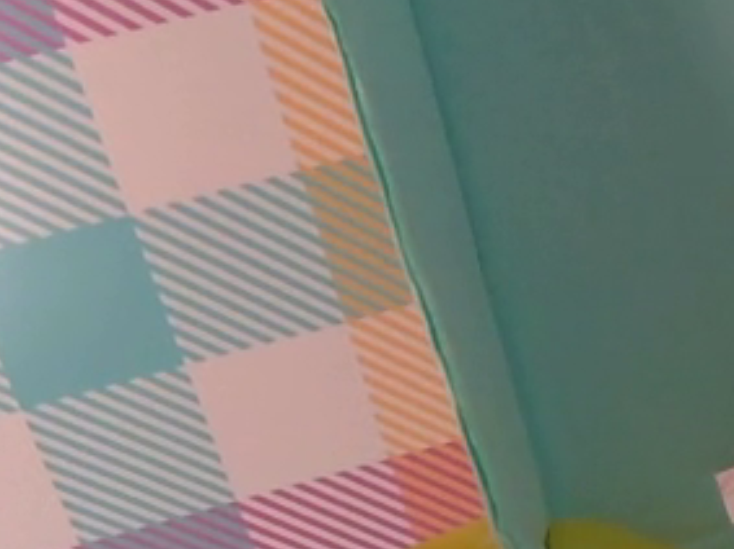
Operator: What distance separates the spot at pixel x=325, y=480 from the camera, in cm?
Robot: 59.4
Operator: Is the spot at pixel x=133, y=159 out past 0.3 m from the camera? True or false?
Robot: True
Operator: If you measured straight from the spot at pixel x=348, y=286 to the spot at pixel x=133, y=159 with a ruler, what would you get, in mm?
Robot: 125
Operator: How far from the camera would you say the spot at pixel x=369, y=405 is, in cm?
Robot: 57.6
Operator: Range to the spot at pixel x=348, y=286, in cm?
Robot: 55.0
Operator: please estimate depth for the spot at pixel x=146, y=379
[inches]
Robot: 22.4
